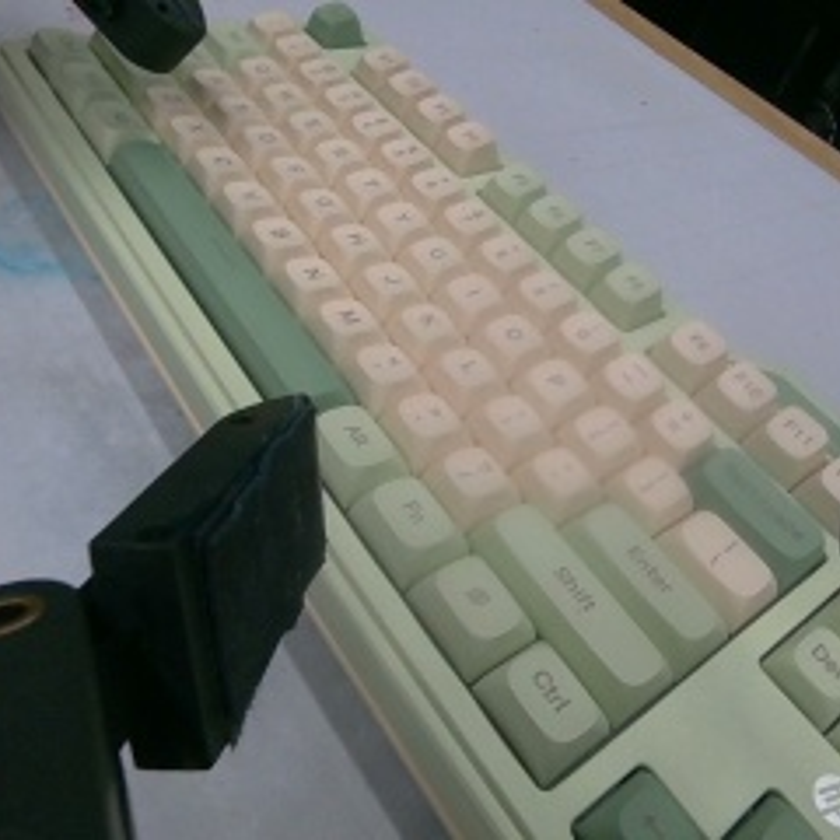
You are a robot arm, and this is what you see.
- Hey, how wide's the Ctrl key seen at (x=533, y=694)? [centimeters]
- 1.7 cm.
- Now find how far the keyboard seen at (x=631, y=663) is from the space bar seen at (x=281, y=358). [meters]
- 0.106 m.
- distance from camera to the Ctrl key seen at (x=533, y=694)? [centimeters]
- 14.3 cm.
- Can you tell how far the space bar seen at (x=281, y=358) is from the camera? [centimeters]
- 18.3 cm.
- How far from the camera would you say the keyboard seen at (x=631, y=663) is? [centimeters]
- 15.1 cm.
